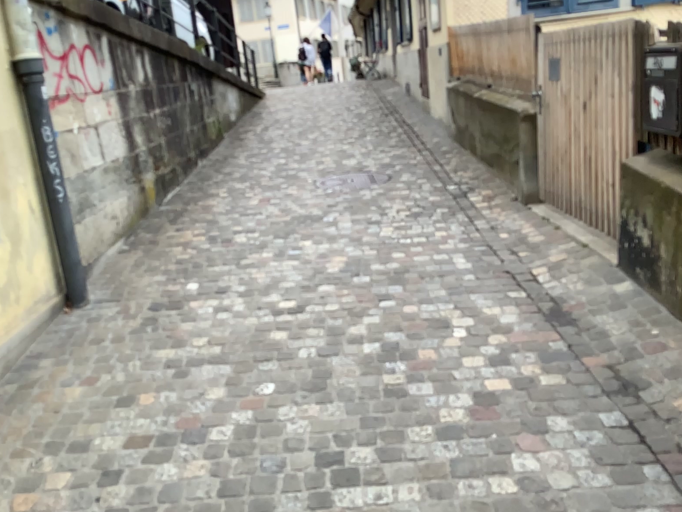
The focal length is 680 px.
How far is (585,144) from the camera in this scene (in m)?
4.10

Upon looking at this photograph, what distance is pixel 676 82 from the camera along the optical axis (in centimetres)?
299

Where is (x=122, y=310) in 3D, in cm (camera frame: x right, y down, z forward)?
(-122, 30, 377)

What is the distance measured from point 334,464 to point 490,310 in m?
1.40

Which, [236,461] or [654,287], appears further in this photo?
[654,287]

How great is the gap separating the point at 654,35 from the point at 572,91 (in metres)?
1.09

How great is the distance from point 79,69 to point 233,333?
2405 mm

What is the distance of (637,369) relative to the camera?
271 centimetres

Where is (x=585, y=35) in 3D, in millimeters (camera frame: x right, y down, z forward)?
(1380, -1240, 3854)

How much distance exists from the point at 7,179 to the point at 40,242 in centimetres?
43

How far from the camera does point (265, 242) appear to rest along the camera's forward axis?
15.6ft

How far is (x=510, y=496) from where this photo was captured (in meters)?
2.10

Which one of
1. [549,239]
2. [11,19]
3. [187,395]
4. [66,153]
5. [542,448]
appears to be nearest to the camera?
[542,448]

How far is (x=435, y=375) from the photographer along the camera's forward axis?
2828mm

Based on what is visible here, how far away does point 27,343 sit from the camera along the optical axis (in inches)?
133

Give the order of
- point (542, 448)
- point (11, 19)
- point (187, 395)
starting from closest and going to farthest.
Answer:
point (542, 448) < point (187, 395) < point (11, 19)

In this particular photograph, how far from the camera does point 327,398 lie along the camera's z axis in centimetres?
272

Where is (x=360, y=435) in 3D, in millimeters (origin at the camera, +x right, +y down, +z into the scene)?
(70, 646, 2469)

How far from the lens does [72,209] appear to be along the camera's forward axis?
12.7 ft

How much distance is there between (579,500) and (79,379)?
213cm

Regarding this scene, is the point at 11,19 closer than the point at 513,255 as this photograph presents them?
Yes

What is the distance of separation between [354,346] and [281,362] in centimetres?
34

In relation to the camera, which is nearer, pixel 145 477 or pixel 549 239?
pixel 145 477
